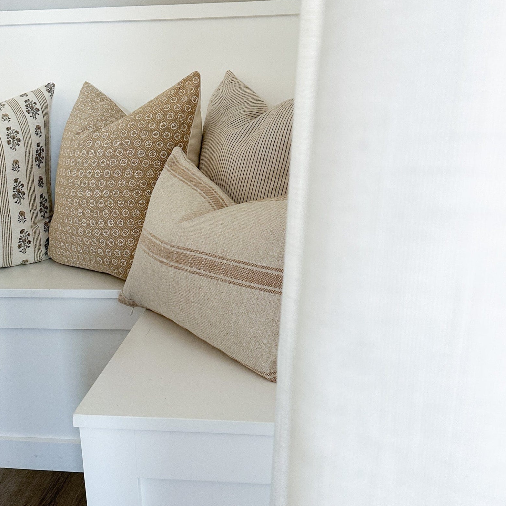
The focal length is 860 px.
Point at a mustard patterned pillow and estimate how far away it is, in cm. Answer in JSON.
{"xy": [115, 172], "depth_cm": 216.4}
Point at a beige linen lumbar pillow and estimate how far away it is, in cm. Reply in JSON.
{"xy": [212, 264], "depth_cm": 160.9}
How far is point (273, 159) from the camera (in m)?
1.912
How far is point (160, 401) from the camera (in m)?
1.503
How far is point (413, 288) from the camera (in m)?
0.768
